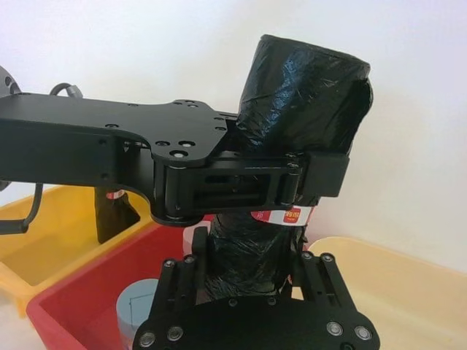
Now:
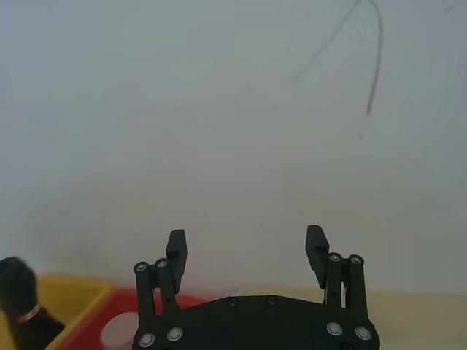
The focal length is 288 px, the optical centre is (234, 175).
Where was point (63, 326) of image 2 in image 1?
[138, 217]
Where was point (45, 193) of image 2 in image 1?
[149, 85]
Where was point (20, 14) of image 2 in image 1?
out of view
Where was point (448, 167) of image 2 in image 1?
out of view
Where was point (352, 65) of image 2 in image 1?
out of view
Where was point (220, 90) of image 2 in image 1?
out of view
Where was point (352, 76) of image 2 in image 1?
out of view
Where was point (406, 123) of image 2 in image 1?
out of view
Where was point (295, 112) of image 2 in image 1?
out of view
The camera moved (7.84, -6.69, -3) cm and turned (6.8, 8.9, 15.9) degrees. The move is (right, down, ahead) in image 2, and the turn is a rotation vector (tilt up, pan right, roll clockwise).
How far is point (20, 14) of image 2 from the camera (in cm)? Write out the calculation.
Match in image 1: out of view, so can't triangulate
Estimated depth ~ 35.6 cm
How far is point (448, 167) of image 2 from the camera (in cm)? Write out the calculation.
Match in image 1: out of view, so can't triangulate
Estimated depth ~ 28.5 cm
